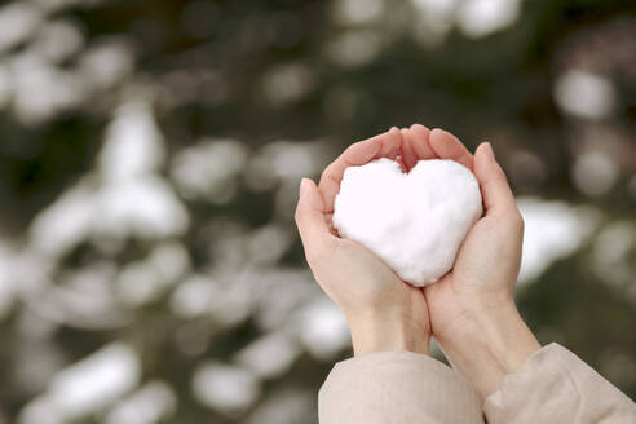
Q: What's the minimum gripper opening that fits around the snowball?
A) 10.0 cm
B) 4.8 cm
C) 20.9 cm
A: A
